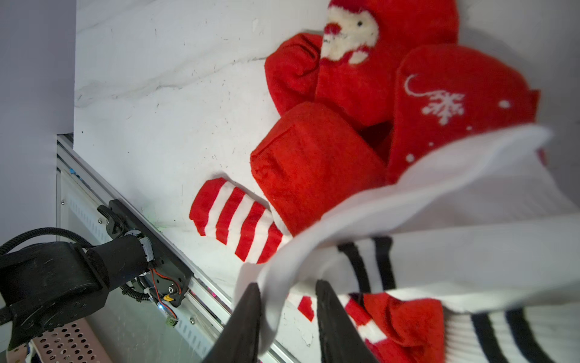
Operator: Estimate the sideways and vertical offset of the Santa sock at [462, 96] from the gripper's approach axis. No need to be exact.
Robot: Go 9 cm right and 8 cm up.
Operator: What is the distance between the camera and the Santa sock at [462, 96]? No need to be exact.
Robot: 11 cm from the camera.
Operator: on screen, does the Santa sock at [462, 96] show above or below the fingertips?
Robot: The Santa sock at [462, 96] appears above the fingertips in the 2D image.
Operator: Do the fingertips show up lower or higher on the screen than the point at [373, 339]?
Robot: The fingertips are higher in the image.
